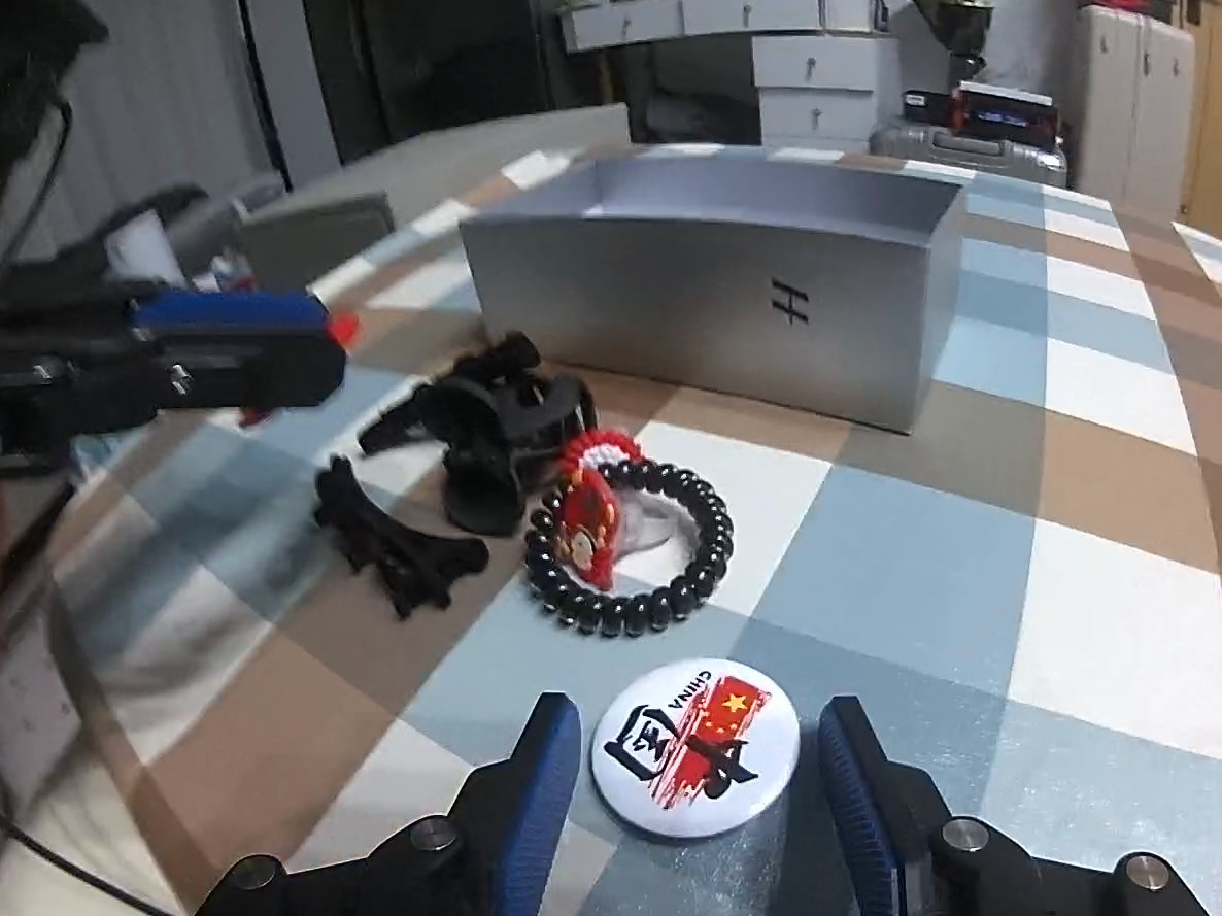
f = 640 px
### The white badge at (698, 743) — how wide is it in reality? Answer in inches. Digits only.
1.6

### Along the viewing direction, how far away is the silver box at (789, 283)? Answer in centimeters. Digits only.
17.9

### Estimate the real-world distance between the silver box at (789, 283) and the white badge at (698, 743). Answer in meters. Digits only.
0.134

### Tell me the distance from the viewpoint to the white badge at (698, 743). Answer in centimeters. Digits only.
12.0

